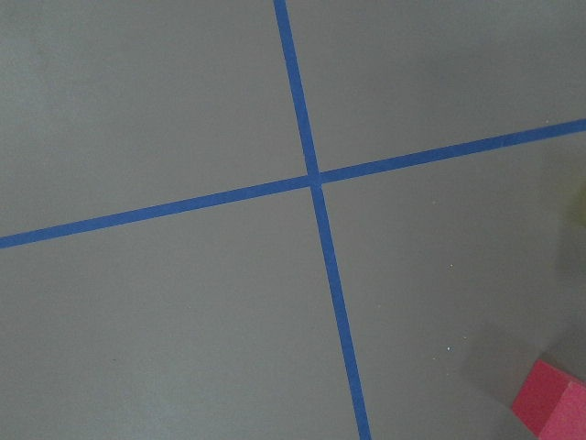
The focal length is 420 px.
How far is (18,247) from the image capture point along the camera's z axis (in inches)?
14.95

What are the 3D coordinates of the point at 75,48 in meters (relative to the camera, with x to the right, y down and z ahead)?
(-0.190, -0.151, 0.369)

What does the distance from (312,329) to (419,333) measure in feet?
0.302

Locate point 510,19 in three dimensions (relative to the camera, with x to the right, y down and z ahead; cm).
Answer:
(18.1, -16.8, 35.2)

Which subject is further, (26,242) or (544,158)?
(26,242)

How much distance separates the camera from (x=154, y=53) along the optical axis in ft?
1.202

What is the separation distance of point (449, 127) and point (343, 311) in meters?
0.180

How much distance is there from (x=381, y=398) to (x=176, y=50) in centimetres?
34.9

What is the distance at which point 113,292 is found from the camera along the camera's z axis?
37.7cm

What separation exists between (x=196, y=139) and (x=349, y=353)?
0.228 meters

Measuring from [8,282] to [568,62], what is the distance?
52.1cm

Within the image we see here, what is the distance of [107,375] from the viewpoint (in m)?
0.381

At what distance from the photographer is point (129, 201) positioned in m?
0.373

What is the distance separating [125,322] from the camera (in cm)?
37.8

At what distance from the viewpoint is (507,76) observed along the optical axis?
0.354 meters

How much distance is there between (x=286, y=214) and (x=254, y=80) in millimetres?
118

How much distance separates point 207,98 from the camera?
366 mm

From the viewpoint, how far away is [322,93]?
1.185 ft

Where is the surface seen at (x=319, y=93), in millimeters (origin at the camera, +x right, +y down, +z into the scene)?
(22, -109, 361)
